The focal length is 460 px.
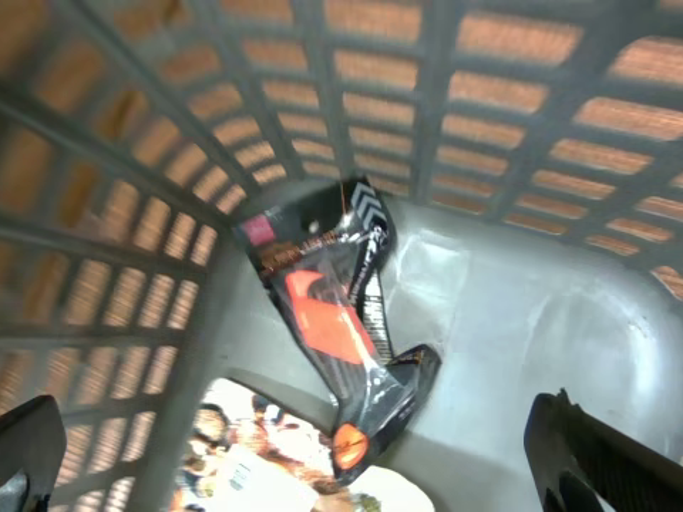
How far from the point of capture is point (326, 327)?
231 mm

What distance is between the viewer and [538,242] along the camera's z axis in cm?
21.0

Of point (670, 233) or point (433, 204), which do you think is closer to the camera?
point (670, 233)

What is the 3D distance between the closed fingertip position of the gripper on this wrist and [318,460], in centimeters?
14.2

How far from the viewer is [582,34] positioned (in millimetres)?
95

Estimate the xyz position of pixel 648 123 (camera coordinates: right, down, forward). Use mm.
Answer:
(71, -31, 114)

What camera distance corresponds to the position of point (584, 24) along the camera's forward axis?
9.3 centimetres

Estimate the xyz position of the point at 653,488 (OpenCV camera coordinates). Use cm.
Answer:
(4.3, 3.2, 6.7)

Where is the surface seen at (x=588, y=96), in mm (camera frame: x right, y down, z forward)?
(56, -37, 111)

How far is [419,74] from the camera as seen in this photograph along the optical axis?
12.4cm

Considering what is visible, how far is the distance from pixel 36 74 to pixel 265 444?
18.7 cm

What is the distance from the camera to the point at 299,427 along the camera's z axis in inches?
9.02

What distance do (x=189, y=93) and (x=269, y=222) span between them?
0.100m

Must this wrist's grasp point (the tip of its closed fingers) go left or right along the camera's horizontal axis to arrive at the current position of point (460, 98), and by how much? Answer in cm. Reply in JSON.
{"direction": "right", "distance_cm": 4.2}

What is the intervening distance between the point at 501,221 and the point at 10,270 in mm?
183

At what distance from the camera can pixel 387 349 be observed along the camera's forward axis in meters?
0.241

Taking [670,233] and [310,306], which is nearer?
[670,233]

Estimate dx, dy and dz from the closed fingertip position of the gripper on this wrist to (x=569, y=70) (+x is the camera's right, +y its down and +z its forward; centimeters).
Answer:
(6.0, -7.4, 1.1)

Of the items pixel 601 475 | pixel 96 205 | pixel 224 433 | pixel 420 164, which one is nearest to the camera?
pixel 601 475

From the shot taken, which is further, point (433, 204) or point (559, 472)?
point (433, 204)

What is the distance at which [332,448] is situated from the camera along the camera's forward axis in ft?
0.731

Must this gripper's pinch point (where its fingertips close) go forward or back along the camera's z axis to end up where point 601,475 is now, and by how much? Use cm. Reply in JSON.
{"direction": "back", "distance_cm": 1.7}

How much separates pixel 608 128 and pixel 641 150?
12 millimetres

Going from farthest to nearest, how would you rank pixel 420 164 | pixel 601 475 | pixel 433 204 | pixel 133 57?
1. pixel 433 204
2. pixel 420 164
3. pixel 133 57
4. pixel 601 475

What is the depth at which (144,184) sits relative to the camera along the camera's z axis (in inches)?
6.77

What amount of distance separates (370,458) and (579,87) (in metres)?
0.181

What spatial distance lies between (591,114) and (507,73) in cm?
2.3
